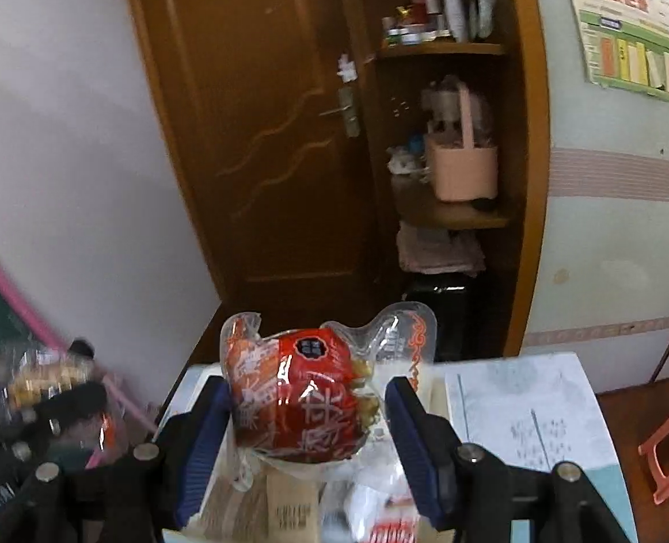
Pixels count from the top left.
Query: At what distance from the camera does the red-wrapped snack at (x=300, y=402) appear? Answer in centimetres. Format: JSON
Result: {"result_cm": 10.2}
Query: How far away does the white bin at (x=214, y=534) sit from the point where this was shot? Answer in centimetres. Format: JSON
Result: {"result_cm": 28.2}
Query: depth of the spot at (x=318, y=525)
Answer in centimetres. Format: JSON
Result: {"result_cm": 29.1}
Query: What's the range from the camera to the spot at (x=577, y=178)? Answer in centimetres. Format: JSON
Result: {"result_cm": 65.9}
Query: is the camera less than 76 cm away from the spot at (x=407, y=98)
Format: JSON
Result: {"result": false}
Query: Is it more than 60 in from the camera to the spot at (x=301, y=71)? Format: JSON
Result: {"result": false}
